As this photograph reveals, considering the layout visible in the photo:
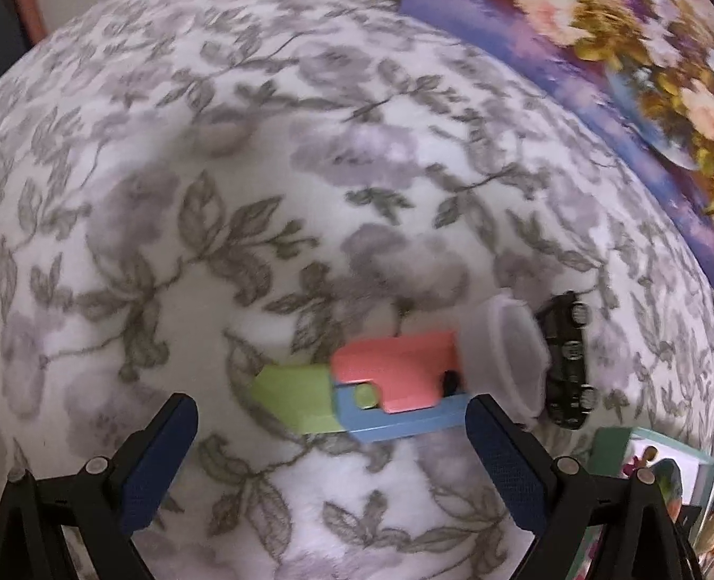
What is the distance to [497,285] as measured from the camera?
17.4cm

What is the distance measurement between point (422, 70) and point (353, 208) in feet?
0.555

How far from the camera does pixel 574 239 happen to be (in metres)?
0.200

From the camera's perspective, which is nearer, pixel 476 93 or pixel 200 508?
pixel 200 508

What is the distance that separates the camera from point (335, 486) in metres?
0.127

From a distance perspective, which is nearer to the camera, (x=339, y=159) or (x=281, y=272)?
(x=281, y=272)

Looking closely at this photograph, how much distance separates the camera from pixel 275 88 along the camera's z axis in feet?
0.638

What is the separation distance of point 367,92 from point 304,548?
28.1 centimetres

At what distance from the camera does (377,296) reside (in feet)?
0.519

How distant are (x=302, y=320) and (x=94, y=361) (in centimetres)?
11.0

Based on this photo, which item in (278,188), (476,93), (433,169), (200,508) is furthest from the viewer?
(476,93)

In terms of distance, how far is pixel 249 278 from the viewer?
149mm

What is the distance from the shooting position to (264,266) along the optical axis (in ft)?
0.500

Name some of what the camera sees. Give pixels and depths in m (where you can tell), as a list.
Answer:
- black toy car [567, 360]: 0.137 m
- clear round container [514, 352]

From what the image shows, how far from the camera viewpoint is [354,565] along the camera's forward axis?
11.4 centimetres

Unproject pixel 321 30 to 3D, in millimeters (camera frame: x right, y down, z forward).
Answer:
(-27, -244, 233)

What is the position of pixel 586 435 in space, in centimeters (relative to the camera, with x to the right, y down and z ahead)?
(15.1, 9.0, 15.6)

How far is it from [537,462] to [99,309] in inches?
7.59
